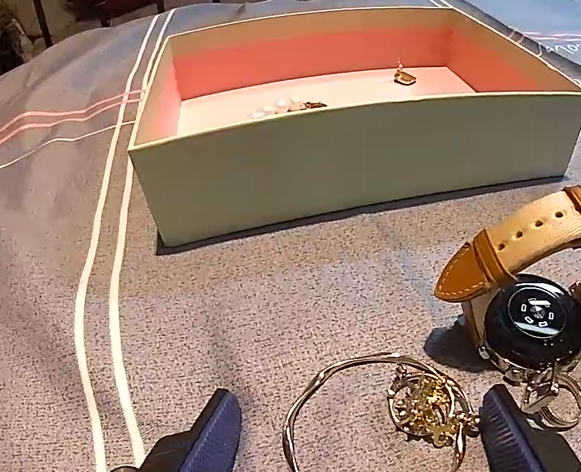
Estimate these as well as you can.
Input: I'm wondering how far the open box at (364, 162) is from the small gold pendant at (404, 77).
Output: 0.143 m.
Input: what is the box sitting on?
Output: a grey cloth with stripes
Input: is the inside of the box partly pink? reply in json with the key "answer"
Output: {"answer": "yes"}
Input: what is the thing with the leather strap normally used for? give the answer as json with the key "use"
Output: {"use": "telling the time"}
Input: Please estimate how far pixel (573, 239) lies from the gold charm at (423, 405).
Output: 0.062 m.
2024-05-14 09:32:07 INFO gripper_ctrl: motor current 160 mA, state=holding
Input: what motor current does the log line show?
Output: the log line shows a motor current of 160 mA.
